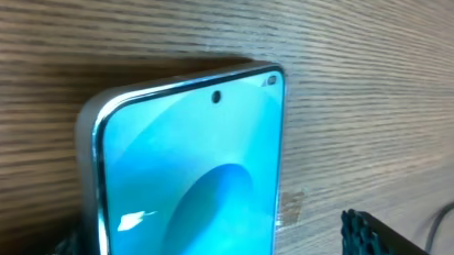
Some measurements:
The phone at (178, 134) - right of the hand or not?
Nope

